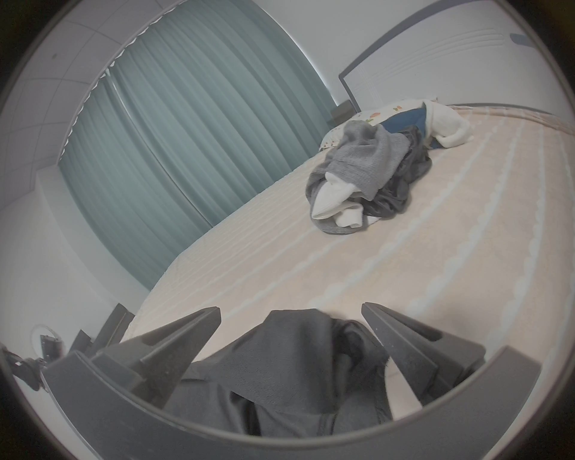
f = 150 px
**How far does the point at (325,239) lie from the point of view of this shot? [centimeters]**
It's roughly 27.0 cm from the lens.

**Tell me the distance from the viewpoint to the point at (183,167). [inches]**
Around 49.5 in.

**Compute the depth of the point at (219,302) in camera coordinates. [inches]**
11.6 in, roughly.

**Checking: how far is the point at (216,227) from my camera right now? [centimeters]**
The depth is 113.5 cm.

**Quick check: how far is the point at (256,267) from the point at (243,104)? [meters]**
1.459 m or so.

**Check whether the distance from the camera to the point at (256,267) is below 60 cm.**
yep

